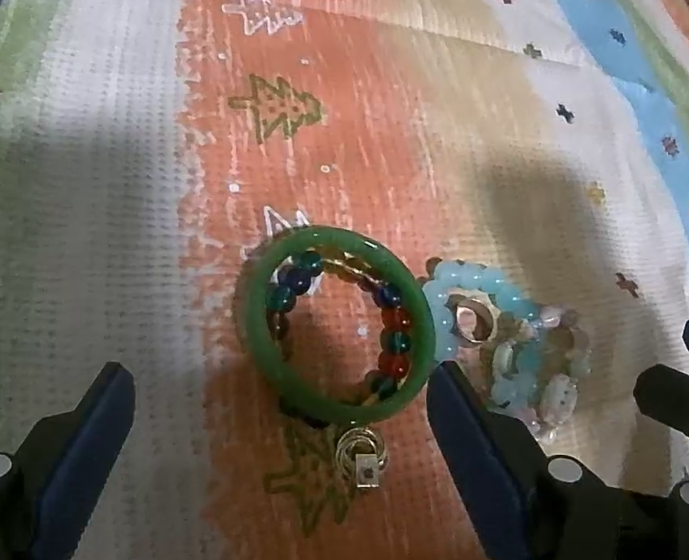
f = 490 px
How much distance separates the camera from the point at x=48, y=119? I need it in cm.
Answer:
Around 16.4 centimeters.
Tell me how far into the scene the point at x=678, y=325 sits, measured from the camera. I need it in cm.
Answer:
Approximately 25.0 centimeters.
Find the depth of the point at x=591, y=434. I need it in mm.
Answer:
About 203 millimeters from the camera.
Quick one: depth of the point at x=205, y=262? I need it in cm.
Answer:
Its depth is about 16.9 centimeters.
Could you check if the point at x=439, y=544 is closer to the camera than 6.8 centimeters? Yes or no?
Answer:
No.
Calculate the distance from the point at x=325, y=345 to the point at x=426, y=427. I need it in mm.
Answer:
~50 millimeters
